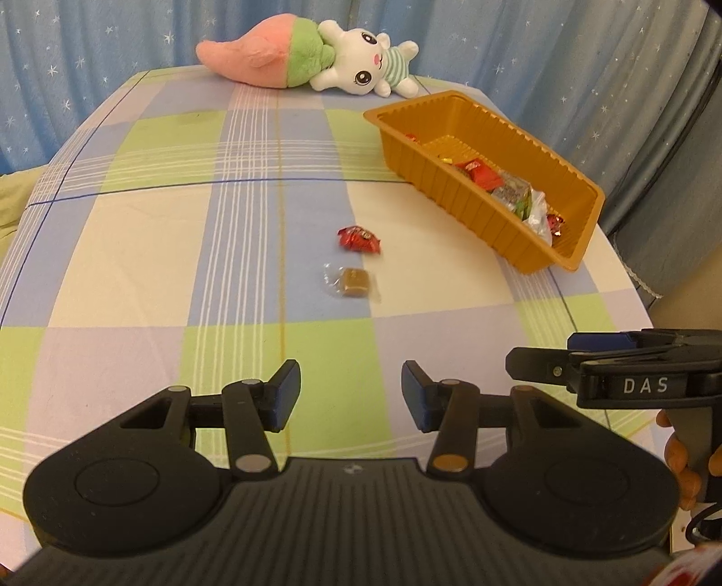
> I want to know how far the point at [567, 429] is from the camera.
6.3cm
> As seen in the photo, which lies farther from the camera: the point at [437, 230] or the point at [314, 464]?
the point at [437, 230]
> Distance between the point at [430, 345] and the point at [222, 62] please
53.9cm
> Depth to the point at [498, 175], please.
37.3cm
